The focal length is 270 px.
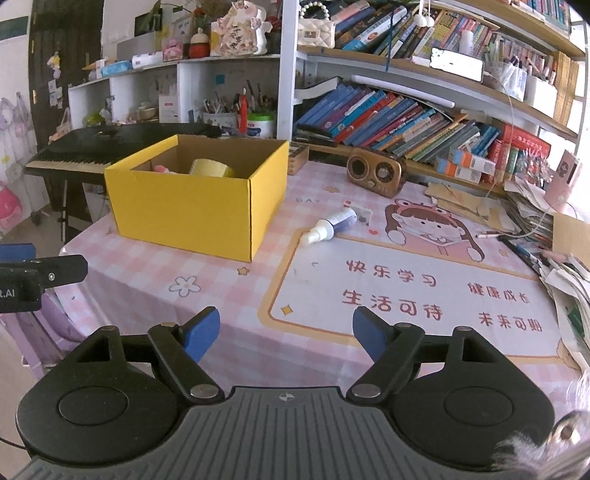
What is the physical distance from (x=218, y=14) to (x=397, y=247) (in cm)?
92.8

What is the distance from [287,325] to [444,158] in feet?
2.269

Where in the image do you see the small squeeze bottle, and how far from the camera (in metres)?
(329, 225), 0.403 metres

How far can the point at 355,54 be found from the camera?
1.904 feet

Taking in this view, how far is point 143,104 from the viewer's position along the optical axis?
1032 millimetres

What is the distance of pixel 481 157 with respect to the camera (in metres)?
0.619

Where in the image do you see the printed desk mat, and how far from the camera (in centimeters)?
(406,295), 33.0 centimeters

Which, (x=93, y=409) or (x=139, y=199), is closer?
(x=93, y=409)

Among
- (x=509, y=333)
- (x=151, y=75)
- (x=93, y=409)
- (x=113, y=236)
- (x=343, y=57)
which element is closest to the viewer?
(x=93, y=409)

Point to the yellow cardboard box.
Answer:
(191,215)

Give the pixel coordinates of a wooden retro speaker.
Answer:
[374, 170]

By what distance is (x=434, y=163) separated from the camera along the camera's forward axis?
71.4cm

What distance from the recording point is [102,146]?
0.768 meters

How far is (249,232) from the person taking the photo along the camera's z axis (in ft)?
1.113

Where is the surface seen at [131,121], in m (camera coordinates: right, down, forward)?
(-0.683, -0.556, 1.012)

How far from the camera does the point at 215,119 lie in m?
0.905

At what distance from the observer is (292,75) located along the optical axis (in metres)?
0.640

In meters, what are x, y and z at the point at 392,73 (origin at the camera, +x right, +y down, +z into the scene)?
(0.319, -0.507, 0.654)

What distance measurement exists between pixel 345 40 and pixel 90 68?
1211 millimetres

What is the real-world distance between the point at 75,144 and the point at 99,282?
2.942 ft

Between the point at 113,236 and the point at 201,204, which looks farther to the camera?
the point at 113,236
